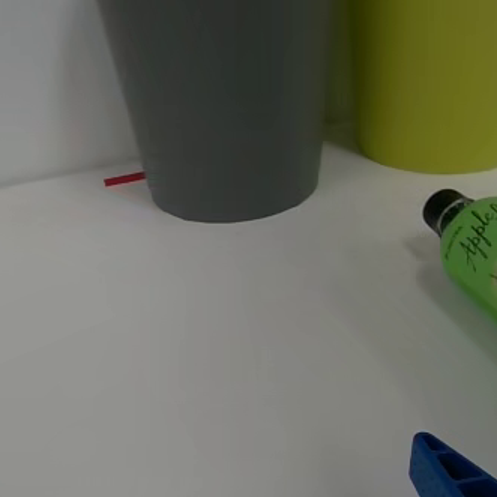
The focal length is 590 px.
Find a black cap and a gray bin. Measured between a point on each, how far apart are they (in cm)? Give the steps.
Black cap: at (443, 206), depth ≈ 39.4 cm
Gray bin: at (221, 50), depth ≈ 40.1 cm
Gap across the image ≈ 18.3 cm
Depth gap = 40.1 − 39.4 = 0.7 cm
Straight-line distance = √(gap across the image² + depth gap²) = √(18.3² + 0.7²) = 18.3 cm
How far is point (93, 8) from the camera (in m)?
0.541
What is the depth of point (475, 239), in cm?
34.2
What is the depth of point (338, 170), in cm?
55.3
